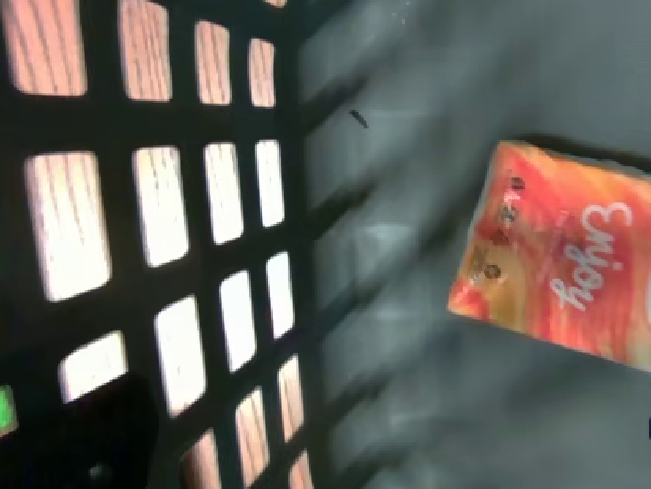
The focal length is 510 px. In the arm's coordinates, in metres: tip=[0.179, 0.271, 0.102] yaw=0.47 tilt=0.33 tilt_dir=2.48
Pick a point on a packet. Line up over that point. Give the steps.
Packet: pixel (607, 257)
Spot straight below the gripper: (435, 281)
Offset right in the picture: about 0.048 m
Offset up in the picture: about 0.018 m
Picture right, in the arm's axes = (cos(yaw), sin(yaw)) = (cos(0.47), sin(0.47)) = (0.892, 0.453)
Picture up, in the arm's axes = (-sin(yaw), cos(yaw)) = (-0.453, 0.892)
Move = offset right * picture right + offset up * picture up = 0.048 * (0.892, 0.453) + 0.018 * (-0.453, 0.892) = (0.035, 0.038) m
Goal = tip + move = (0.179, 0.271) + (0.035, 0.038) = (0.214, 0.309) m
Distance to move = sqrt(0.035^2 + 0.038^2) = 0.052 m
Lined up before moving (within 0.02 m)? 0.052 >= 0.02, so no
